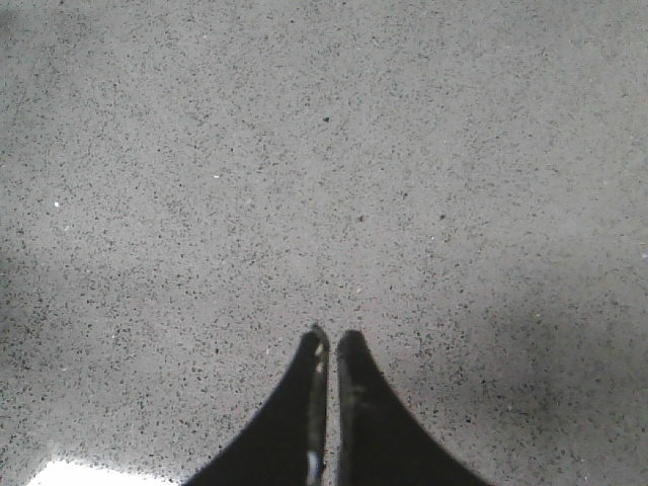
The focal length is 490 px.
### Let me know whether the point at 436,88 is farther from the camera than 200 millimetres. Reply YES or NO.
YES.

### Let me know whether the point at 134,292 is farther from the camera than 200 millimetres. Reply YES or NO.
YES.

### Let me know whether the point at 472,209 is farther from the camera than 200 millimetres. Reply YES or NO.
YES.

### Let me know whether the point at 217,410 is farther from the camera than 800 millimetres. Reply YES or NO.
NO.

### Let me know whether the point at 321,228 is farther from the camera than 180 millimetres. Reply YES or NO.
YES.

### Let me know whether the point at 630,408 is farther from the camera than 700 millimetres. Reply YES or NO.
NO.

